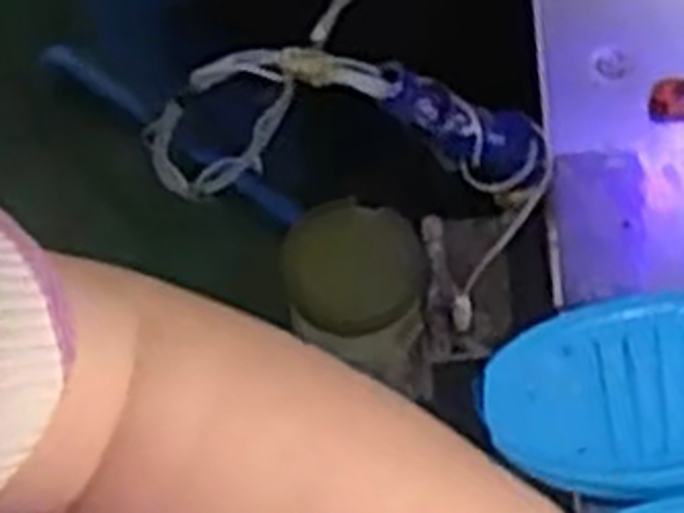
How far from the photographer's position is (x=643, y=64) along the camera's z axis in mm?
795

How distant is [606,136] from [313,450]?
0.449 meters

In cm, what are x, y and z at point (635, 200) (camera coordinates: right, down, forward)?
(14.7, -2.8, 74.9)

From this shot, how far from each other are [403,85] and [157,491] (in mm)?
320

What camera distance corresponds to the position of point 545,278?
2.513 feet

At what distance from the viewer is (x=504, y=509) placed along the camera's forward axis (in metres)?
0.376

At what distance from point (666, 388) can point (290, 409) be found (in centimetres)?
36.2

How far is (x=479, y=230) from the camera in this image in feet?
2.653

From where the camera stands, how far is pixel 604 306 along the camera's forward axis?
0.711 meters

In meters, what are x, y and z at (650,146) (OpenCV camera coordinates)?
(0.160, -0.057, 0.778)

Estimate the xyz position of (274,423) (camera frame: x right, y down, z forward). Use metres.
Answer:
(-0.017, 0.042, 0.376)

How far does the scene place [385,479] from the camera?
37.3 centimetres

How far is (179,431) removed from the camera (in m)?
0.375

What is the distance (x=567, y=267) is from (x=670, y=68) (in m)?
0.134

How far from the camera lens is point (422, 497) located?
14.66 inches

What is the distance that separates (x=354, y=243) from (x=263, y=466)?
0.444 metres

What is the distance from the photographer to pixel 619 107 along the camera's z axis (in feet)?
2.591

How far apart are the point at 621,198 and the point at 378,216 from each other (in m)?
0.138
